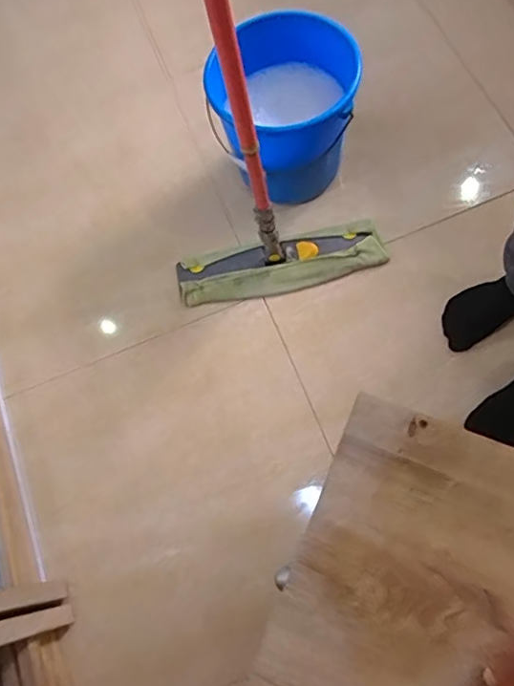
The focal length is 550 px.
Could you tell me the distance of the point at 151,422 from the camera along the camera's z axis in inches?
39.73

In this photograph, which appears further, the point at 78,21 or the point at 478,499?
the point at 78,21

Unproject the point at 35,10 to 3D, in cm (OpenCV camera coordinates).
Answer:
(-56.7, -85.4, 141.2)

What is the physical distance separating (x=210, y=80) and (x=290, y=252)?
32.5 centimetres

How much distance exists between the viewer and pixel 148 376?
103.7 cm

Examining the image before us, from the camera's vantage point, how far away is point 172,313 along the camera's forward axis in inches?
41.99

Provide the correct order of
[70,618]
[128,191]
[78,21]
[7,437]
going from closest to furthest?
[70,618]
[7,437]
[128,191]
[78,21]

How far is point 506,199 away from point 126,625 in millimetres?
997

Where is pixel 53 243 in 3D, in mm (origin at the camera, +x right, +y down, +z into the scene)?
(-432, -211, 1166)

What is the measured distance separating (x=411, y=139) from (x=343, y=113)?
0.243 metres

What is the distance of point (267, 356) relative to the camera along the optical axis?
102.0 centimetres

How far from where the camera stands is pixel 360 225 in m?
1.057

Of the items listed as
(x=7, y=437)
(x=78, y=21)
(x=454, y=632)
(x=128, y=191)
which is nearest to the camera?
(x=454, y=632)

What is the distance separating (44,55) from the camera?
136.4cm

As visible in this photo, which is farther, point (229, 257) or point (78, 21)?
point (78, 21)

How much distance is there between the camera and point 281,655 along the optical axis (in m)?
0.533

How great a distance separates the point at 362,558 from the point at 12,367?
767 mm

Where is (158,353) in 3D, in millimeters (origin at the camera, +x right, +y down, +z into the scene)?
(-188, 21, 1048)

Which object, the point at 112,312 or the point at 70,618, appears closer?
the point at 70,618

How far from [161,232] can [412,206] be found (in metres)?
0.499

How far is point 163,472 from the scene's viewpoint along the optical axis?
38.33 inches

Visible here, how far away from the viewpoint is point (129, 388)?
103.2cm

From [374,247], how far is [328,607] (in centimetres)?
68.4
